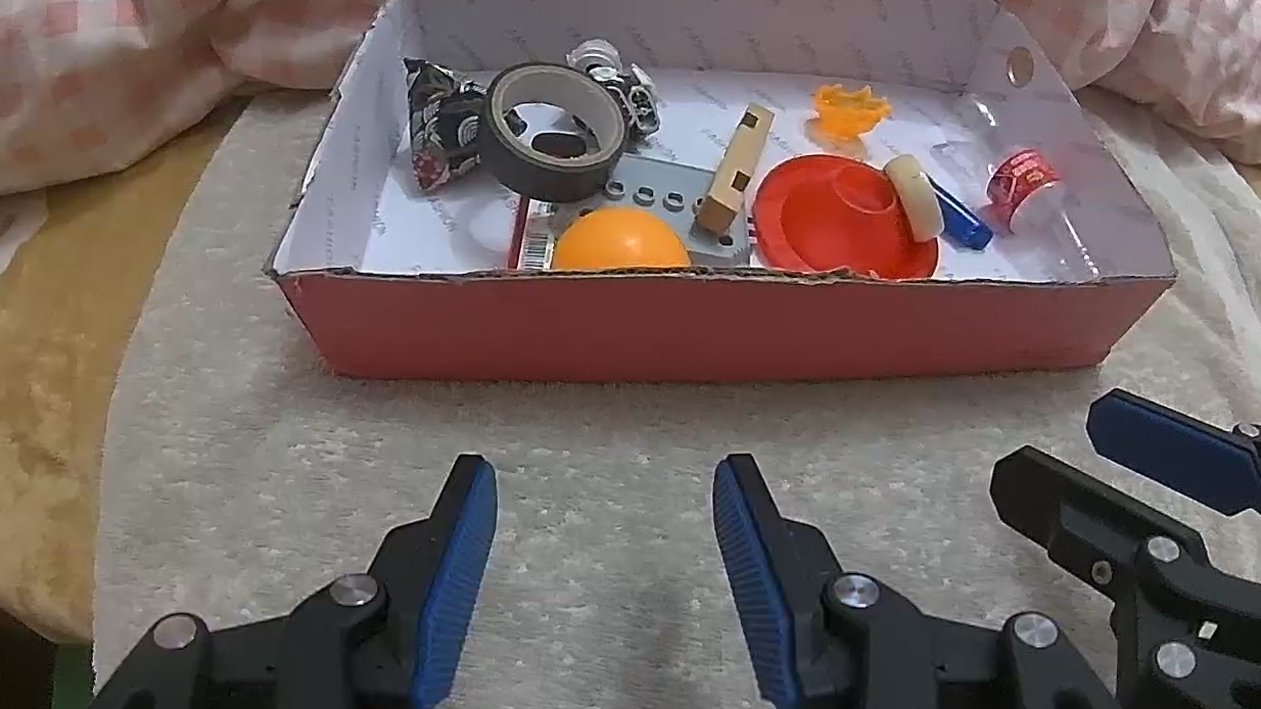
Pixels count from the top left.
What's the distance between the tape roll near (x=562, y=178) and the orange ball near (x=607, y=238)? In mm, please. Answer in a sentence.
Measured in 3D, the distance from the tape roll near (x=562, y=178) to the orange ball near (x=607, y=238) is 33 millimeters.
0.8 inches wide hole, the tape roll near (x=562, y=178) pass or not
no
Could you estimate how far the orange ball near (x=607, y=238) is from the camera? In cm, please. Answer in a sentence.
The z-distance from the camera to the orange ball near (x=607, y=238) is 16.3 centimeters.
